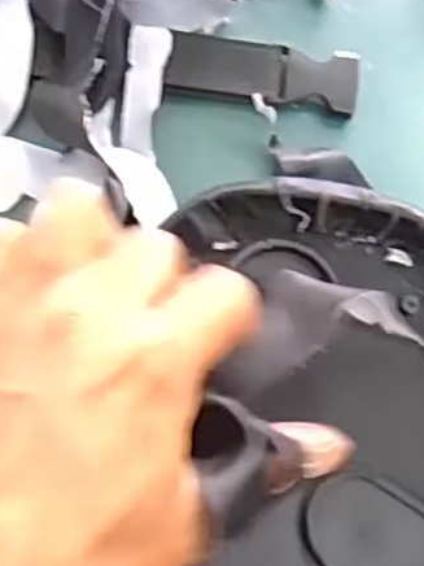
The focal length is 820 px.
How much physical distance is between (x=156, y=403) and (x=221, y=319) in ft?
0.106

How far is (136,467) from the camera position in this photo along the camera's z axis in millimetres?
192

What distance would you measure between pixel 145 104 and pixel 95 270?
130mm

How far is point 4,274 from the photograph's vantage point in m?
0.221

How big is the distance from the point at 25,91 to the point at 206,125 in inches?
3.05

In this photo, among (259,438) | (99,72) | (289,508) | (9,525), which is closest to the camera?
(9,525)

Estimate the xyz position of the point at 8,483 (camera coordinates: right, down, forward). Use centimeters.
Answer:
(-4.3, 4.1, 18.1)

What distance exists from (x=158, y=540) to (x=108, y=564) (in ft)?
0.049

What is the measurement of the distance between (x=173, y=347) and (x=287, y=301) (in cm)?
5.2

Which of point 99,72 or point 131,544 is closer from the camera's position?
point 131,544

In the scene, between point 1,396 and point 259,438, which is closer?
point 1,396

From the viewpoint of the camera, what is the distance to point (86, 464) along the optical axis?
0.611 feet

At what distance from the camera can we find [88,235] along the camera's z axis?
0.761 ft

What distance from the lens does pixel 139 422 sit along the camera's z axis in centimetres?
19.3

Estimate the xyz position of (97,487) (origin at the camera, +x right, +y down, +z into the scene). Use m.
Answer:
(-0.025, 0.043, 0.186)

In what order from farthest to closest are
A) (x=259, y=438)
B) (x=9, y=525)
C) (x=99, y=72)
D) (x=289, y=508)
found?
(x=99, y=72) > (x=289, y=508) > (x=259, y=438) > (x=9, y=525)

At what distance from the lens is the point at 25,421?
0.190m

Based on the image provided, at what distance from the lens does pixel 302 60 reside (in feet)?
1.121

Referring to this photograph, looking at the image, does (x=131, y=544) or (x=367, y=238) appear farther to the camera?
(x=367, y=238)

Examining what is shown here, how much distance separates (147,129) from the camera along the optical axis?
1.097 ft

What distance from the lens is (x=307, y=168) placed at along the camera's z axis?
331 mm

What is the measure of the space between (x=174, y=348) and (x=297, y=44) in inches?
8.10

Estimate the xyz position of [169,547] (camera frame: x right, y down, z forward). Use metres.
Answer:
(-0.010, 0.060, 0.200)
